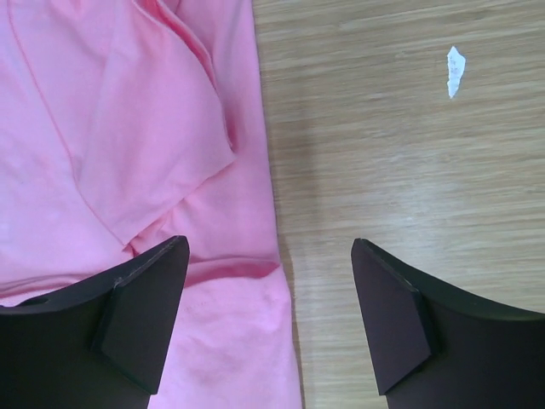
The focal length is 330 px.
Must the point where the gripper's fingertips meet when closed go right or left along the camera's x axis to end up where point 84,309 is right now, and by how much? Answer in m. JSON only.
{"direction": "left", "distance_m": 0.036}

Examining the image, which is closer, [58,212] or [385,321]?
[385,321]

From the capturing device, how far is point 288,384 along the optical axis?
0.244 m

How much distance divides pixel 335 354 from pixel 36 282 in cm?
23.7

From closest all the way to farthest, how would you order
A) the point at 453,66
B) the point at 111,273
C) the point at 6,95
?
the point at 111,273 < the point at 453,66 < the point at 6,95

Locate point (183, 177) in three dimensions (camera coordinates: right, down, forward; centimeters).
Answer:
(-6.2, -1.8, 23.1)

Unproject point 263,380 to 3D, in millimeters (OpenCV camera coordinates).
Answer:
(-8, 129, 244)

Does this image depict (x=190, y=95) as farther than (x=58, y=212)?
No

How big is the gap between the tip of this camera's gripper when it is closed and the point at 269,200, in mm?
81

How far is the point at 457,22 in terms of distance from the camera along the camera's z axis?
0.645ft

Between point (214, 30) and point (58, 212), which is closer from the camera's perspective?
point (214, 30)

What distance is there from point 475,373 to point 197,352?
22.2 cm

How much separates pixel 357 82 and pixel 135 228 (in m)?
0.182

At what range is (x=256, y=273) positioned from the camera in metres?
0.221

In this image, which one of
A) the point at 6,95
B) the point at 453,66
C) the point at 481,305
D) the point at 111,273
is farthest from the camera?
the point at 6,95

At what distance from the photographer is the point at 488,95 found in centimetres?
20.2

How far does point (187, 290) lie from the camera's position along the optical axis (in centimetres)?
22.5

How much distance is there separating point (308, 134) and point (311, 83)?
0.105 ft

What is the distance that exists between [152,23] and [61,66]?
7.3cm

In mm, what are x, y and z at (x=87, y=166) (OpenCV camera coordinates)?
(-133, -27, 236)

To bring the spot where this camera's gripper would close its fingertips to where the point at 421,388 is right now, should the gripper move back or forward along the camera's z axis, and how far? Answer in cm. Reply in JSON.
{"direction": "back", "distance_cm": 7.0}

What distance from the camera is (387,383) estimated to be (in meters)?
0.101

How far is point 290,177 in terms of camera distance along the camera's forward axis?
0.225 meters

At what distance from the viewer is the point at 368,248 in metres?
0.125

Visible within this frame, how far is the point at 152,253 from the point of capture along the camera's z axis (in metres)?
0.115

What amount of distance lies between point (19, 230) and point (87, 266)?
0.060m

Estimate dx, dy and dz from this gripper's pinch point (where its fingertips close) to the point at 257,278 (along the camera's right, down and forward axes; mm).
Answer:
(-8, 31, 70)
